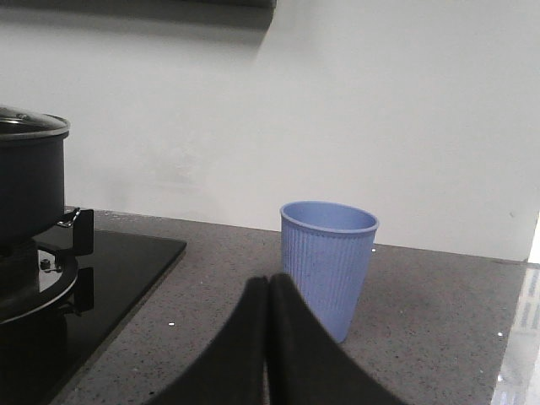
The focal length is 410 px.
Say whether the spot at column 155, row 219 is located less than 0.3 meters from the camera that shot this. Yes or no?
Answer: No.
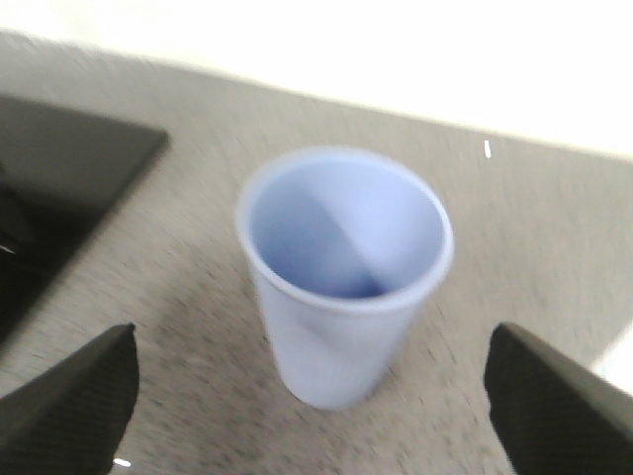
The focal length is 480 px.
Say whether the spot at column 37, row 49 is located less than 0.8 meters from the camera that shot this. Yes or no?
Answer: Yes.
